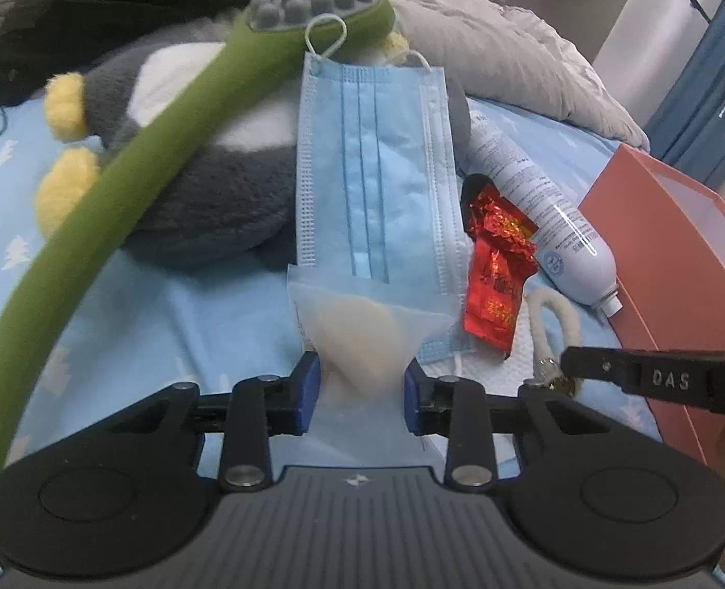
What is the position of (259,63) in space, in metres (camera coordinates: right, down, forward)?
(-0.053, -0.119, 0.169)

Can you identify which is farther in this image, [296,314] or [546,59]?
[546,59]

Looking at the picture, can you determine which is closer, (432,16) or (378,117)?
(378,117)

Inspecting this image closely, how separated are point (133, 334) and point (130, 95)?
142 mm

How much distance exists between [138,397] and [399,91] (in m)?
0.223

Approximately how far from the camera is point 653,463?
54 mm

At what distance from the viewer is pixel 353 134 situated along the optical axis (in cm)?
20.6

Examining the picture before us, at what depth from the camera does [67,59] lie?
0.861 feet

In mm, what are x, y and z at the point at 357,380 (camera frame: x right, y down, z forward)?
(-2, 34, 149)

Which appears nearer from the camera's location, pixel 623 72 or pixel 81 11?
pixel 81 11

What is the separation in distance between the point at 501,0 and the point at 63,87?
6.719ft

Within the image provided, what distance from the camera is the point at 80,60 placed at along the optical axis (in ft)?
0.912

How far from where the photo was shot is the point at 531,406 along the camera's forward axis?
8.7cm

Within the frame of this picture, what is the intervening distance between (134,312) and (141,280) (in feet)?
0.060

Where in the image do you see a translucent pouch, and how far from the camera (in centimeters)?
(360, 340), 15.0 centimeters

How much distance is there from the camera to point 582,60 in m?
0.861

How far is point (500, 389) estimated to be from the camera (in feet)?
0.688

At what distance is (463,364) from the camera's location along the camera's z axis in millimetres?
208
